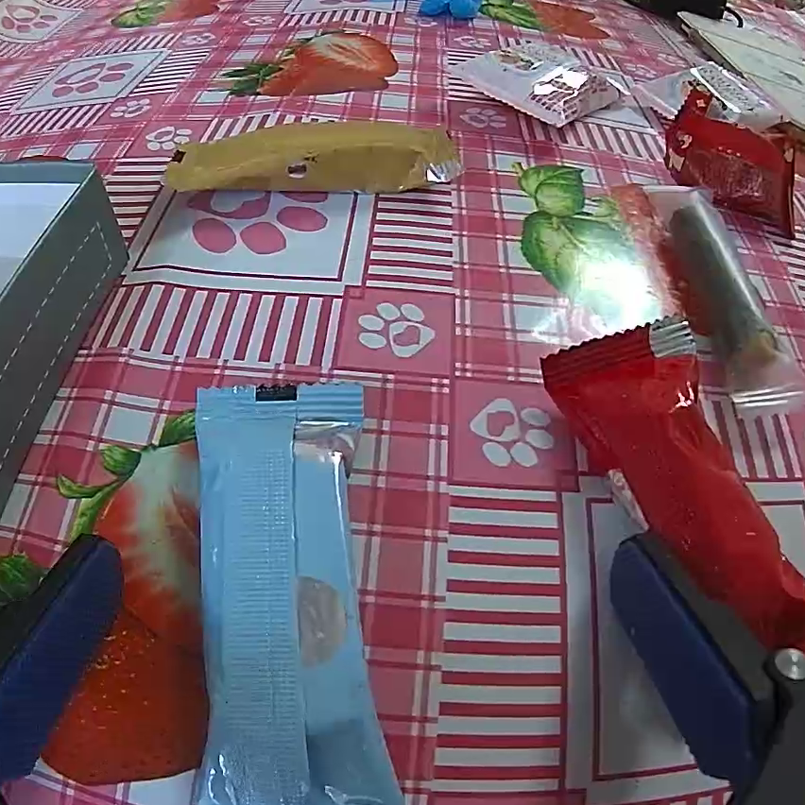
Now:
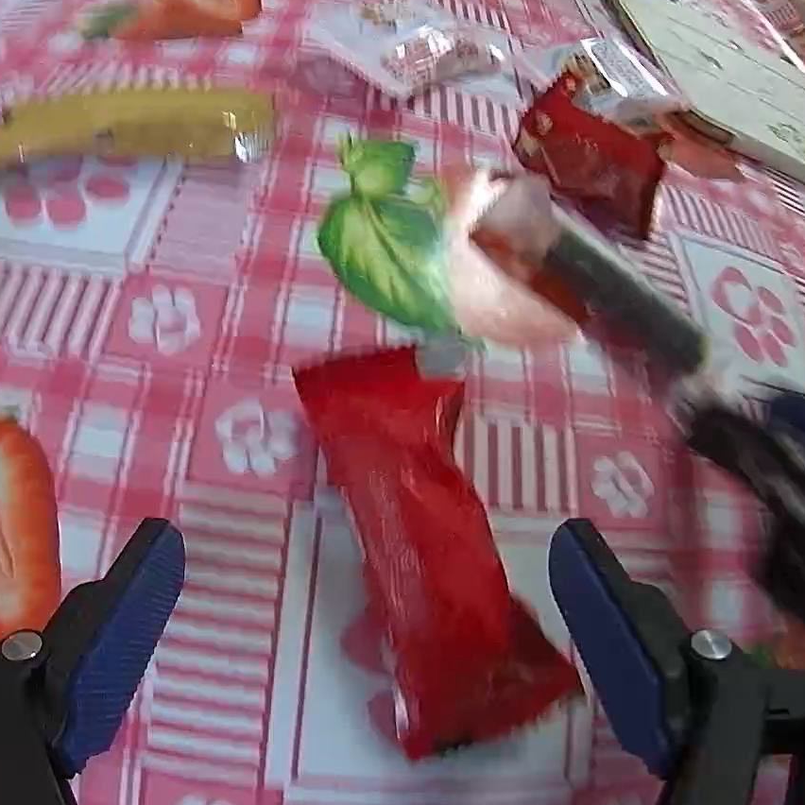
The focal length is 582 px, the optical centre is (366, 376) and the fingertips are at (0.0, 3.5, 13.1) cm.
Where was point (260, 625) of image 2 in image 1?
[547, 618]
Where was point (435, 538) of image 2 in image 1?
[710, 499]
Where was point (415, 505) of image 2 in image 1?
[687, 470]
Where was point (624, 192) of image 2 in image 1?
[767, 193]
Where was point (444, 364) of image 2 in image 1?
[673, 344]
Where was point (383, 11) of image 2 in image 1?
[519, 55]
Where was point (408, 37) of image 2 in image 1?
[548, 76]
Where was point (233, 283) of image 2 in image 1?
[456, 296]
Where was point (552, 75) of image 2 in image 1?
[673, 100]
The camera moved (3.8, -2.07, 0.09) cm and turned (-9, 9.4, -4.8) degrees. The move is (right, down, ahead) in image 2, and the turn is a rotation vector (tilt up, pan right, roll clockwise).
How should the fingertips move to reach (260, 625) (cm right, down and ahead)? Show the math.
Same point in image 1: (547, 618)
Lens distortion: too large to triangulate
Estimated depth ~ 11.7 cm
Right of the camera ~ -2.3 cm
Down from the camera ~ 5.4 cm
From the fingertips = (right, down, depth) - fingertips = (-2.3, 5.4, 11.7) - (0.0, 3.5, 13.1) = (-2.3, 1.9, -1.4) cm
Between the fingers? maybe
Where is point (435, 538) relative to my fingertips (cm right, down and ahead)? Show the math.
Same point in image 1: (710, 499)
Lens distortion: too large to triangulate
Estimated depth ~ 11.4 cm
Right of the camera = (x - centre x) * depth / focal length = (435 - 366) * 11.4 / 582 = 1.4 cm
Down from the camera = (y - centre y) * depth / focal length = (538 - 376) * 11.4 / 582 = 3.2 cm
From the fingertips = (right, down, depth) - fingertips = (1.4, 3.2, 11.4) - (0.0, 3.5, 13.1) = (1.4, -0.3, -1.7) cm
Between the fingers? yes
